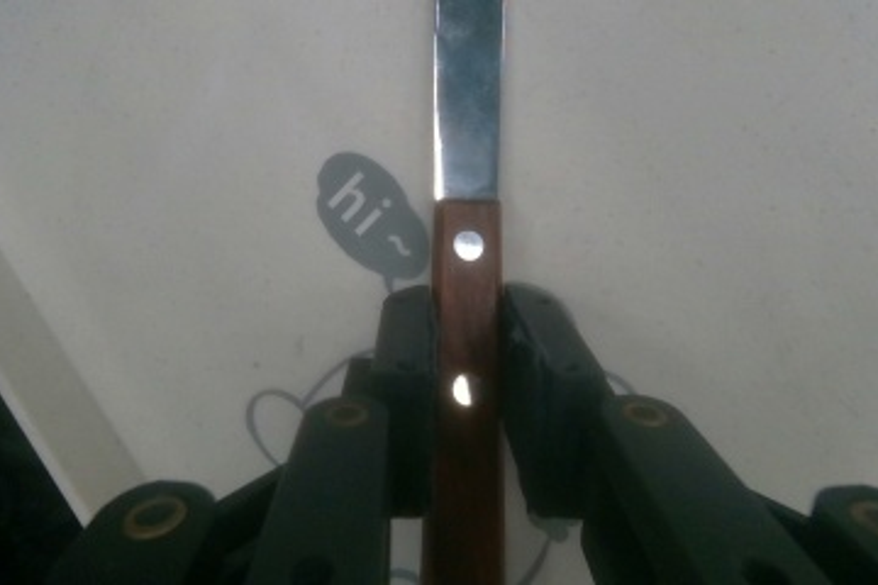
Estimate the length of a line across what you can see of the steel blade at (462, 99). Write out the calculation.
Physical size ≈ 1.1 cm
Opposite edges: (435, 99), (498, 99)
Size in pixels = 498 - 435 = 63 px
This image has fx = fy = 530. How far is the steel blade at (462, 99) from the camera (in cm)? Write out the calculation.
Depth = focal length × physical size / size in pixels = 530 × 1.1 / 63 = 9.3 cm
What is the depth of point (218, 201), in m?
0.12
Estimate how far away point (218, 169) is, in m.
0.12
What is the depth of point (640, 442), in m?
0.06
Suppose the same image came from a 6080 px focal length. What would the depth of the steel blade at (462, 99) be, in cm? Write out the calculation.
Depth = focal length × physical size / size in pixels = 6080 × 1.1 / 63 = 106.2 cm
